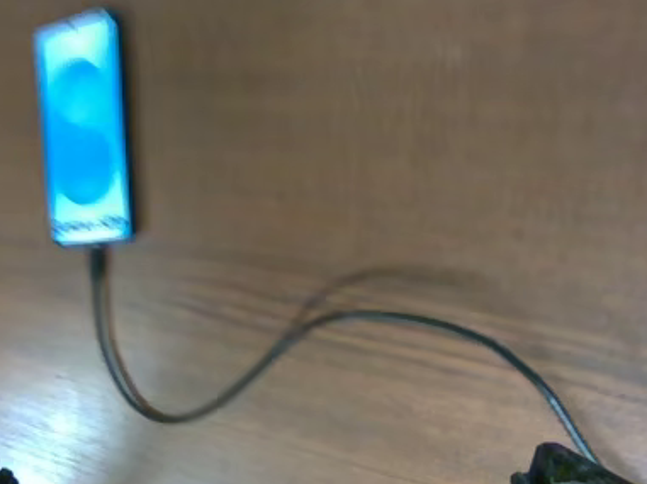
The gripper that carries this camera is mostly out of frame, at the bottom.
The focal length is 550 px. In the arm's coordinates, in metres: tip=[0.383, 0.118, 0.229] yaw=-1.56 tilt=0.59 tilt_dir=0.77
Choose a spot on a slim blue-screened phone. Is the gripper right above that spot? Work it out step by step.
Slim blue-screened phone: at (77, 43)
Spot straight below the gripper: (441, 322)
Gap right in the picture ≈ -0.250 m
Gap up in the picture ≈ 0.188 m
Picture right, in the arm's axes = (cos(yaw), sin(yaw)) = (cos(-1.56), sin(-1.56)) = (0.011, -1.000)
Picture up, in the arm's axes = (-sin(yaw), cos(yaw)) = (1.000, 0.011)
Move = gap right · picture right + gap up · picture up = -0.250 · (0.011, -1.000) + 0.188 · (1.000, 0.011) = (0.185, 0.252) m
Target = tip + move = (0.383, 0.118) + (0.185, 0.252) = (0.568, 0.370) m
Length of the move = √(0.185² + 0.252²) = 0.313 m
Lined up (within 0.02 m)? 0.313 ≥ 0.02, so no
